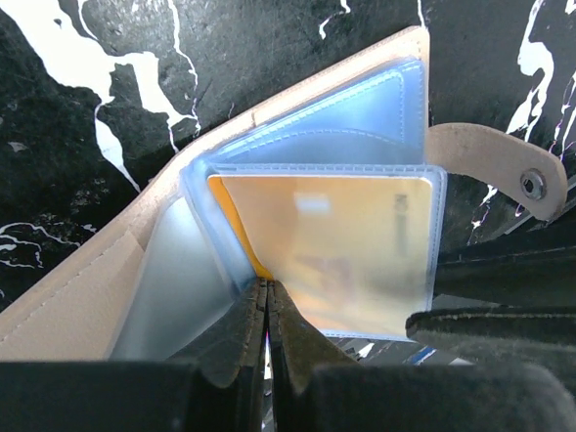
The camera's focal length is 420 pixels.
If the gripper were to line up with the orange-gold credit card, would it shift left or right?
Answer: Right
